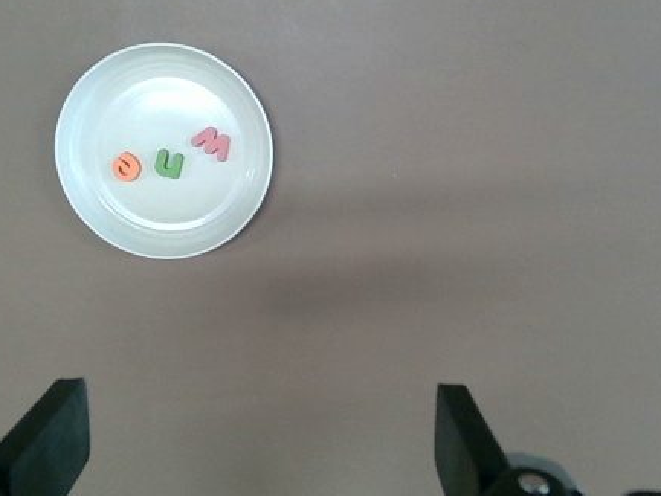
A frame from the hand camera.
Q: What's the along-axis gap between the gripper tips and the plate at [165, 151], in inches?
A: 15.7
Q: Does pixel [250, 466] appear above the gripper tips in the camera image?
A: no
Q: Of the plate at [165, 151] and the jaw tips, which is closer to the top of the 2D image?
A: the plate at [165, 151]
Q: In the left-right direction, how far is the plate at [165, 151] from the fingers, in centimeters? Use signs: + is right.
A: -11.7
